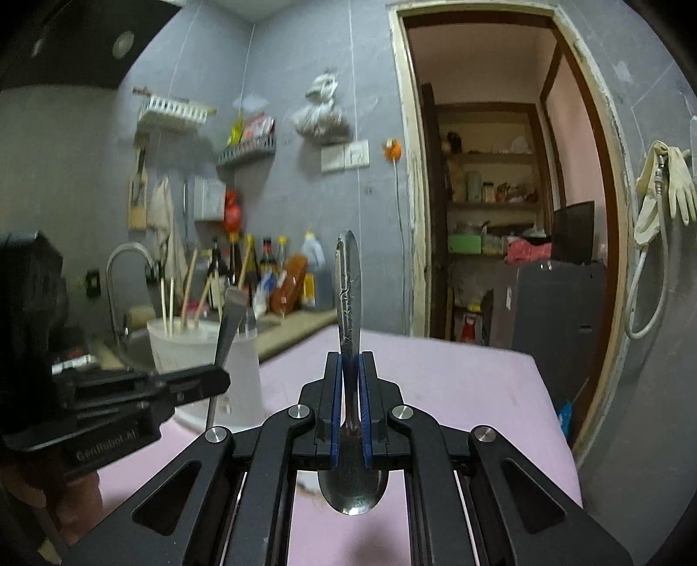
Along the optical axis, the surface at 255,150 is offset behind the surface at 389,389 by 29.5 inches.
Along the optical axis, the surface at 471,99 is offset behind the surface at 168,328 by 46.4 inches.
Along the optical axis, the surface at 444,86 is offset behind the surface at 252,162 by 23.5 inches.
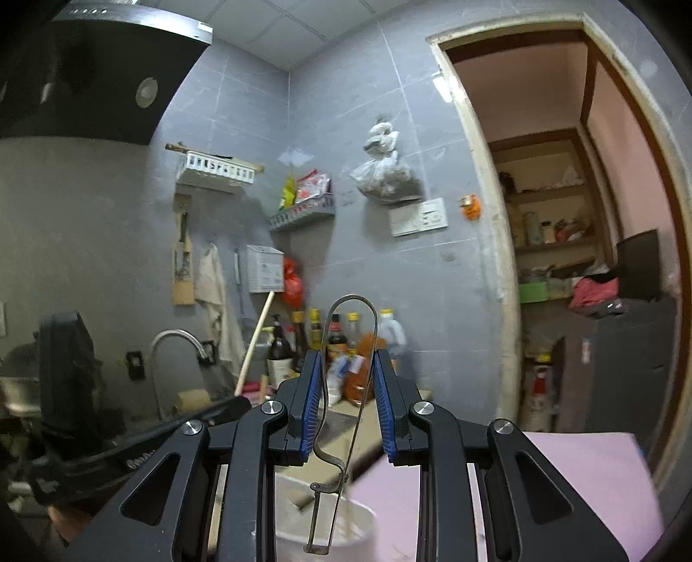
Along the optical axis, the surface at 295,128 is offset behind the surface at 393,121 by 11.5 inches.
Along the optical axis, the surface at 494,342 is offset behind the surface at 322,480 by 10.1 inches.
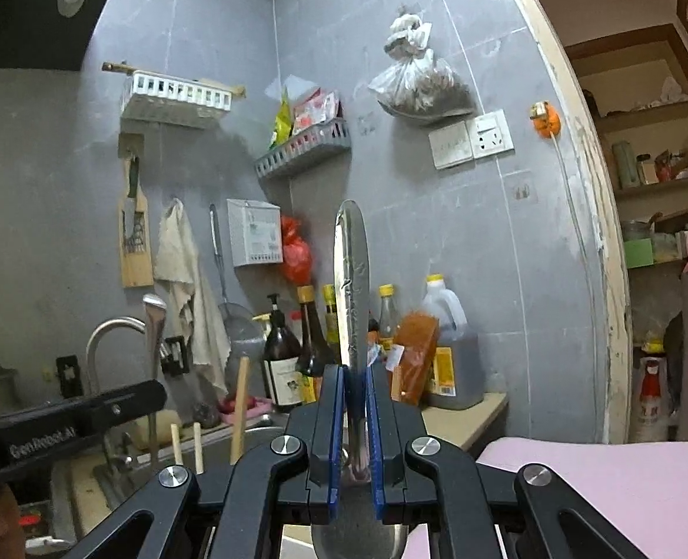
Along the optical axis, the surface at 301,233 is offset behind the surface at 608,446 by 25.5 inches.
